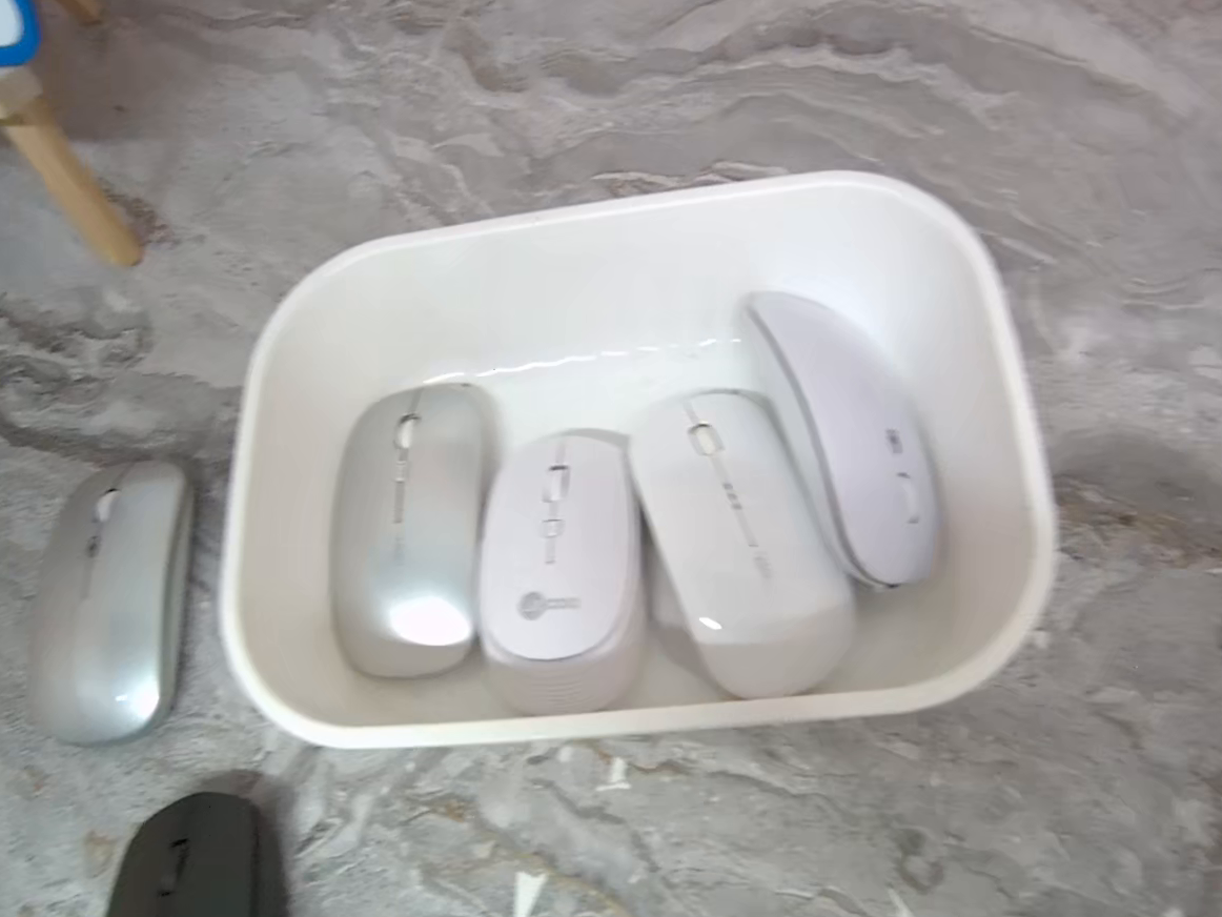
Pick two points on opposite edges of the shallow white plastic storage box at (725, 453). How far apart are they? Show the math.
Real span ≈ 25.1 cm
Edge pixels: (229, 492), (1041, 429)
Span in pixels = √((1041 - 229)² + (492 - 429)²) = 814 px
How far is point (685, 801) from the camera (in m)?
0.25
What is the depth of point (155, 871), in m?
0.24
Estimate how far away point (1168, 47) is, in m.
0.31
